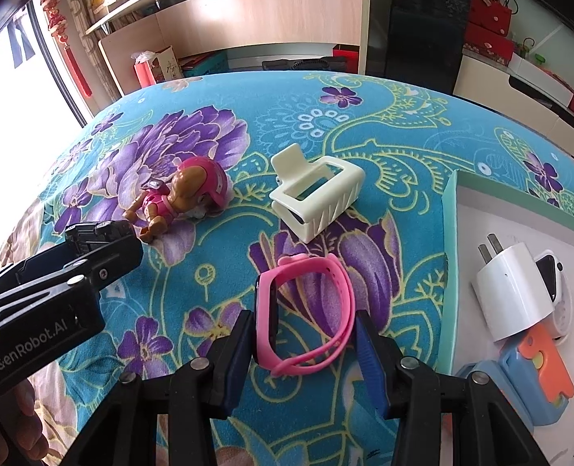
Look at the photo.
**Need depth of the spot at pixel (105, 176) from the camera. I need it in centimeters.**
21.8 cm.

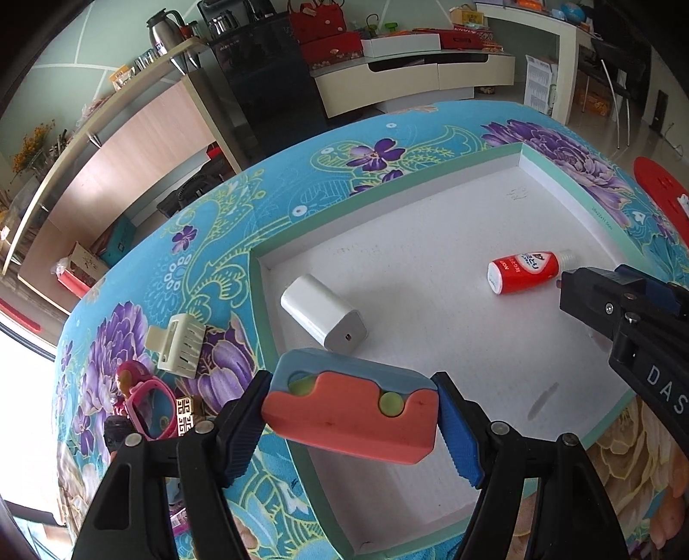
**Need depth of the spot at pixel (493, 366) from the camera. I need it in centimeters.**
14.4 cm.

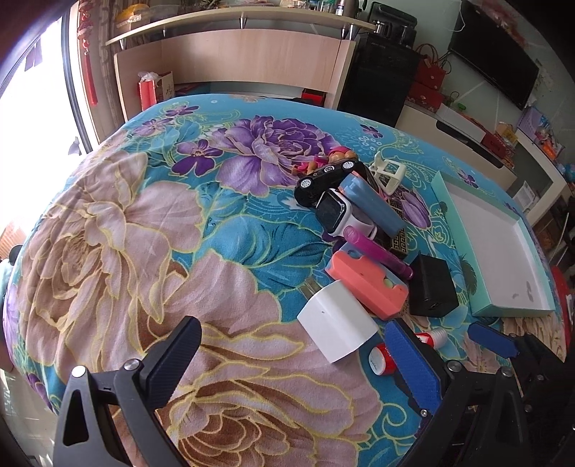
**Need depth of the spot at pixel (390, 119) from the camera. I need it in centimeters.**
106.5 cm.

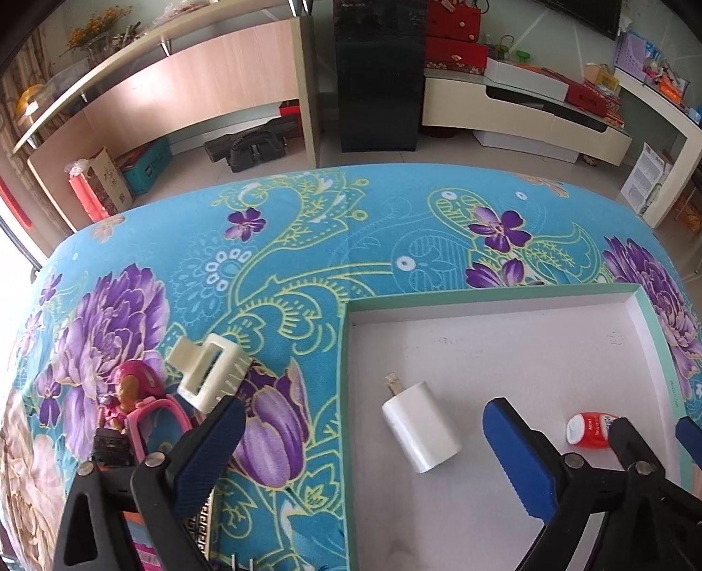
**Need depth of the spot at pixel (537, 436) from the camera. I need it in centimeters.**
6.9 cm.

